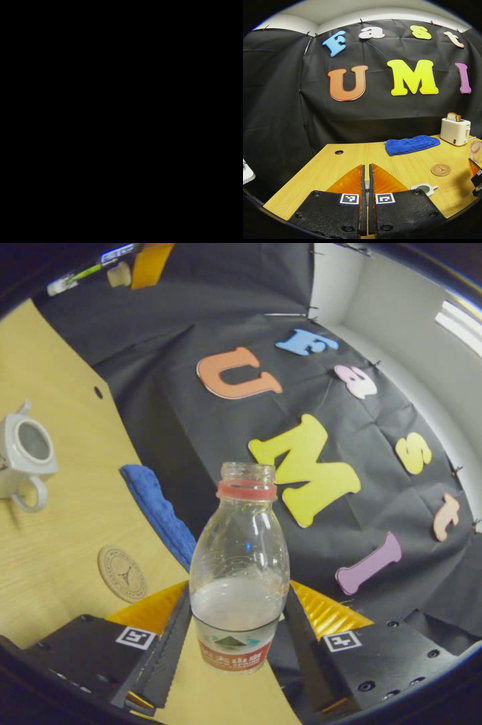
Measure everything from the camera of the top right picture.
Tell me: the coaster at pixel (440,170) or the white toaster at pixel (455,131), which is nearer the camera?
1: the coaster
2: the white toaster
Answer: 1
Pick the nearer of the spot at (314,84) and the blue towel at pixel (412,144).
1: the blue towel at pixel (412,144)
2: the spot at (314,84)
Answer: 1
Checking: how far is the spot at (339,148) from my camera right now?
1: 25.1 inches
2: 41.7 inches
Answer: 1
